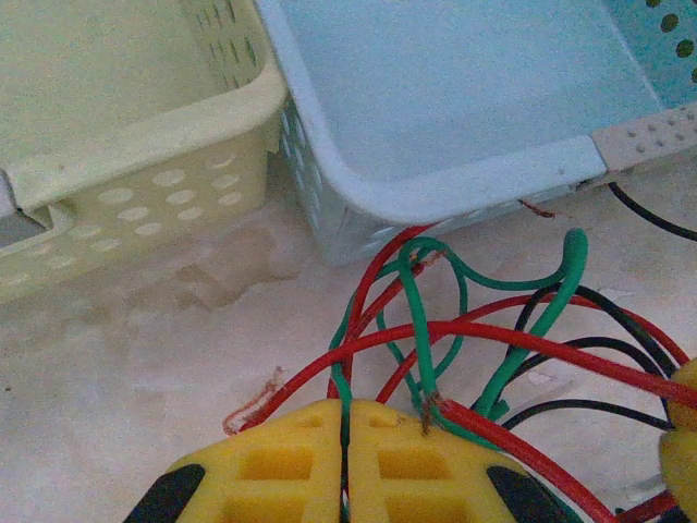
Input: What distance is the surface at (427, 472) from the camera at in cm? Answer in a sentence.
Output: Measured from the camera, the surface at (427, 472) is 7.2 cm away.
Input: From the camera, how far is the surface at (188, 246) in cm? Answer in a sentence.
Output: The depth of the surface at (188, 246) is 16.7 cm.
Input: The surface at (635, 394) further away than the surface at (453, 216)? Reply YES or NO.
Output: YES
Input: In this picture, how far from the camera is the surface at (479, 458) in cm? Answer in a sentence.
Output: The surface at (479, 458) appears at a camera distance of 6.6 cm.
